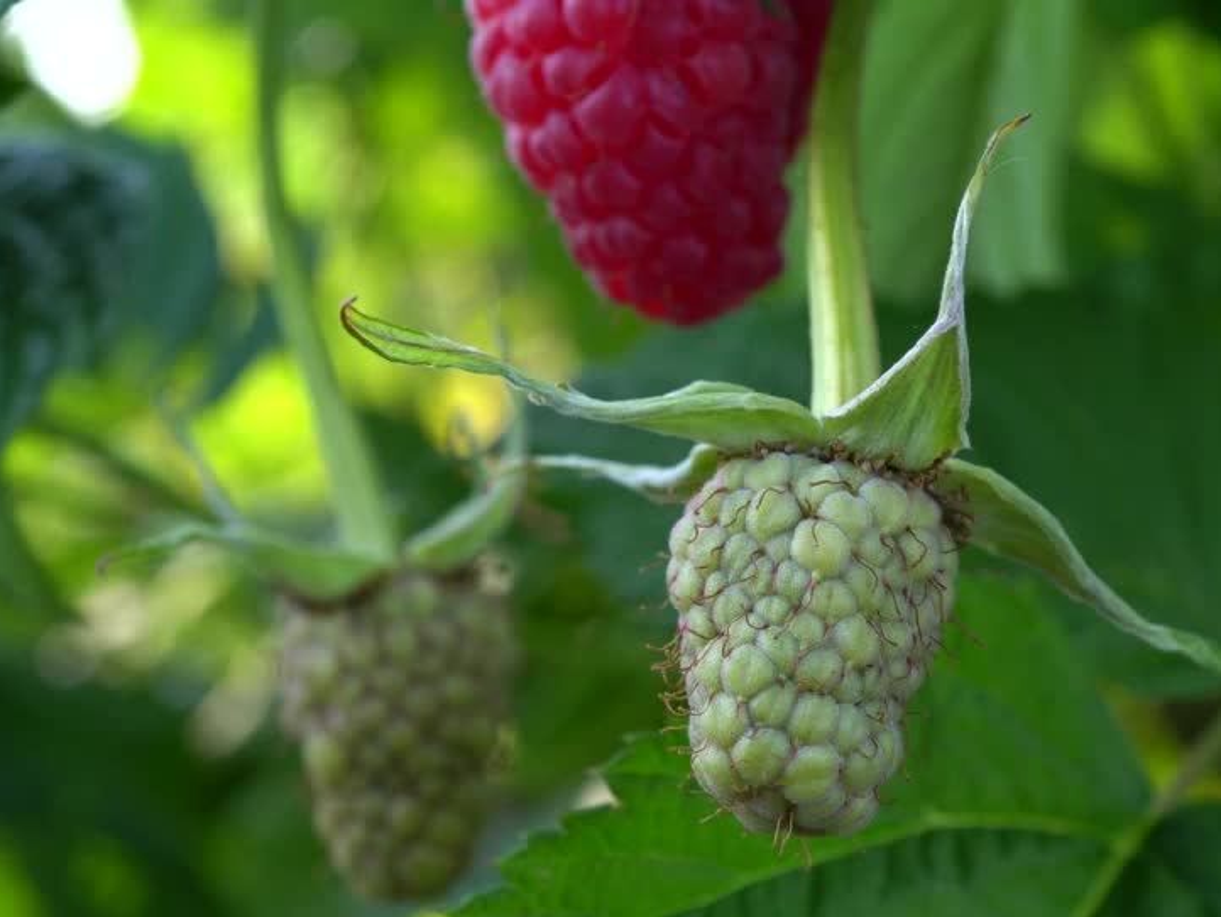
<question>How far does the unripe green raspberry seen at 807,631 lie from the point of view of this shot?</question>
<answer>Approximately 144 mm.</answer>
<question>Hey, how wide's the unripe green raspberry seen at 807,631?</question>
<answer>12 mm wide.</answer>
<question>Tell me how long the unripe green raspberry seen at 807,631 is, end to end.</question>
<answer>Best guess, 18 mm.</answer>
